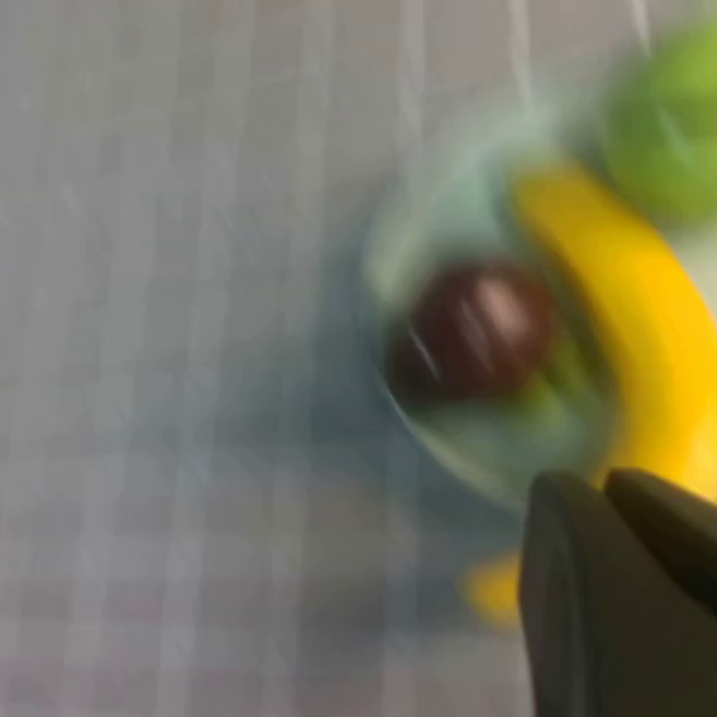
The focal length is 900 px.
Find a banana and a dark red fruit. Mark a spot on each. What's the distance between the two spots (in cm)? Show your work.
Banana: at (657, 335), depth ≈ 30.5 cm
Dark red fruit: at (475, 336), depth ≈ 32.2 cm
Gap in the image plane ≈ 5.6 cm
Depth gap = 32.2 - 30.5 = 1.7 cm
Distance = √(gap in the image plane² + depth gap²) = √(5.6² + 1.7²) = 5.9 cm
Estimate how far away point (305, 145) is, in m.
0.474
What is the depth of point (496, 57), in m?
0.440
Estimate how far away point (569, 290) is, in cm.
33.7
